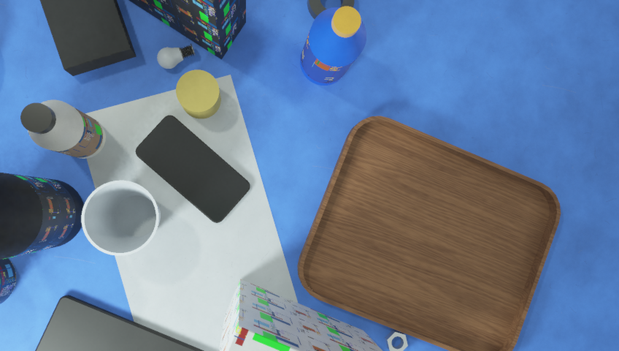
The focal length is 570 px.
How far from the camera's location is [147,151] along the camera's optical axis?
738mm

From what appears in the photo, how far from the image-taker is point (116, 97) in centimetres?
74.5

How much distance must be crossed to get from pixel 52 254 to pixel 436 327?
0.517 meters

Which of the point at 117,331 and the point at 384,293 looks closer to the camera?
the point at 117,331

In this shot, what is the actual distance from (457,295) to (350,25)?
404 millimetres

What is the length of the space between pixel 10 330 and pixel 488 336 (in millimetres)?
629

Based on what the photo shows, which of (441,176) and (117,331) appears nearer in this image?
(117,331)

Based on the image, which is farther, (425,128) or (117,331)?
(425,128)

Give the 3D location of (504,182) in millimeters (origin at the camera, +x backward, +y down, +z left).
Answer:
(-798, 10, -273)

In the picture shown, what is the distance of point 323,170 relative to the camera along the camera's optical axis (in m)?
0.772

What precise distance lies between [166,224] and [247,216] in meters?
0.105

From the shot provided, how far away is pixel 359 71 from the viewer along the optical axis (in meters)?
0.785

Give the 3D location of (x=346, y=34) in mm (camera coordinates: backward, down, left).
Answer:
(-605, -150, -39)

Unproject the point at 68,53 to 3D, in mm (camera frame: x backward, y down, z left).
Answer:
(-703, -151, 299)

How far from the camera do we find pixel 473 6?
2.654ft

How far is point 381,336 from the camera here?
770mm

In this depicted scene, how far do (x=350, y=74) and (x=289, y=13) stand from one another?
11.8 centimetres

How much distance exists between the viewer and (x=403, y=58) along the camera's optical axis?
0.793 m

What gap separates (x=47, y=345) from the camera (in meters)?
0.709

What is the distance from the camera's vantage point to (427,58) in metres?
0.797

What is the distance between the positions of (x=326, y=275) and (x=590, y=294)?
1.252 feet
